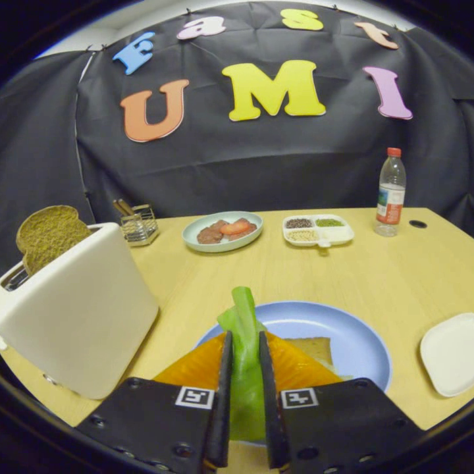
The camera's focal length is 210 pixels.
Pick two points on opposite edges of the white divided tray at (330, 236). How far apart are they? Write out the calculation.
True size ≈ 17.0 cm
Edges: (282, 230), (353, 230)
Size in pixels = 353 − 282 = 71 px
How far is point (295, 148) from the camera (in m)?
0.69
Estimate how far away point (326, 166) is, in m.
0.70
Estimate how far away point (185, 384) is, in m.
0.07
